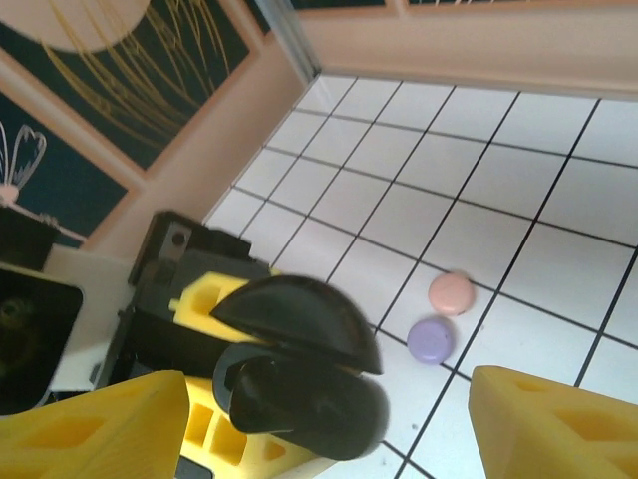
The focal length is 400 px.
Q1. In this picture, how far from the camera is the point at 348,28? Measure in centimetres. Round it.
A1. 71cm

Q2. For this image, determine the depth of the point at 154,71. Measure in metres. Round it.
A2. 0.64m

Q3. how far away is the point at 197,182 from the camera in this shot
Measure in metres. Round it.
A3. 0.76m

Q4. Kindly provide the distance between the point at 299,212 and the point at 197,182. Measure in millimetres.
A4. 251mm

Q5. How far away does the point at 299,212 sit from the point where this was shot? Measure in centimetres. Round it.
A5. 63cm

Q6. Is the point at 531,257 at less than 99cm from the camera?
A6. yes

